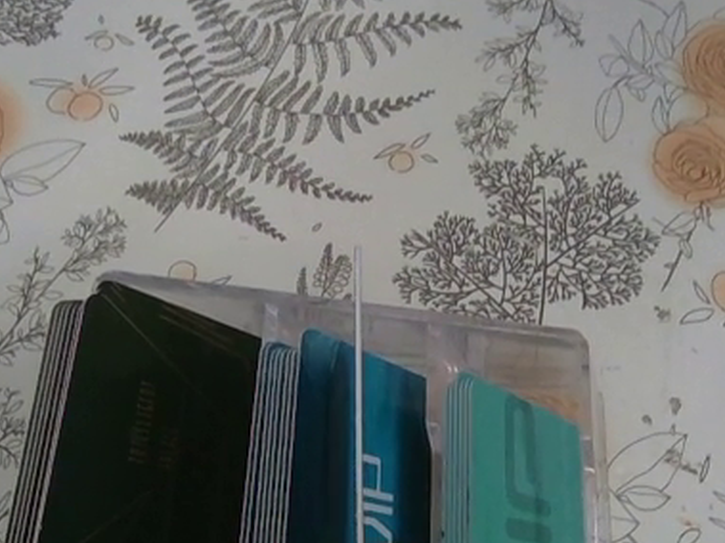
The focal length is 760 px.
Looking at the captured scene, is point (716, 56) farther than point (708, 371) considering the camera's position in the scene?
Yes

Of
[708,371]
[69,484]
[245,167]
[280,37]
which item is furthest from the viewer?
[280,37]

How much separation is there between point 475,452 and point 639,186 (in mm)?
119

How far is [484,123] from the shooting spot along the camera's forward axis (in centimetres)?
23.8

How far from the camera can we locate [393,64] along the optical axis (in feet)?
0.81

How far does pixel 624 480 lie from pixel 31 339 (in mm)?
164

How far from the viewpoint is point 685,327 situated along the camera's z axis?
8.37 inches

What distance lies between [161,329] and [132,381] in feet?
0.04

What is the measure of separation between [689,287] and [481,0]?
0.383 ft

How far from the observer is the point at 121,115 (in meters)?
0.23

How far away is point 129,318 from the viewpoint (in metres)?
0.13

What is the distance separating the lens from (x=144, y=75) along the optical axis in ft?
0.79

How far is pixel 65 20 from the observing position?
248 mm

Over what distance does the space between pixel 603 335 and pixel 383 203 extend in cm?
7.3

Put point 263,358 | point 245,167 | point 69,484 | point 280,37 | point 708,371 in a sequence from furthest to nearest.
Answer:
1. point 280,37
2. point 245,167
3. point 708,371
4. point 263,358
5. point 69,484

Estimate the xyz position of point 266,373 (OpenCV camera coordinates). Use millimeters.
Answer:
(-18, 19, 140)

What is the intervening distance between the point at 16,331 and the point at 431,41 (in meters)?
0.16

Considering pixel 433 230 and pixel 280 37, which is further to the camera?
pixel 280 37

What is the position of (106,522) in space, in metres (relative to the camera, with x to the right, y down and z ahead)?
(-0.042, 0.042, 0.121)

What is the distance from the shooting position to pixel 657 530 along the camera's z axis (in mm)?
190

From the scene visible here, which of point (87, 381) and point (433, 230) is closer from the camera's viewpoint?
point (87, 381)

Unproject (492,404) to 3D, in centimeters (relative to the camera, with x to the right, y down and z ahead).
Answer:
(2.7, 2.8, 15.8)

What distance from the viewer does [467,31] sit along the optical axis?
252 millimetres
